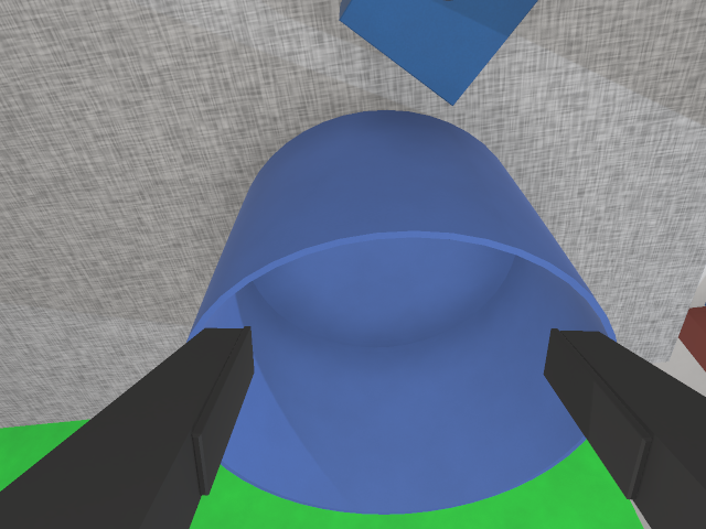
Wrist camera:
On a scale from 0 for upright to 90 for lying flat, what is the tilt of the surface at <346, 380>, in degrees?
about 1°
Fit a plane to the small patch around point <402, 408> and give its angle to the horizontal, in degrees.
about 89°
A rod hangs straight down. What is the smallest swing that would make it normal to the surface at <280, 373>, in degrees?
about 89°
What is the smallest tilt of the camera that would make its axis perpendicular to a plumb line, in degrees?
about 54°
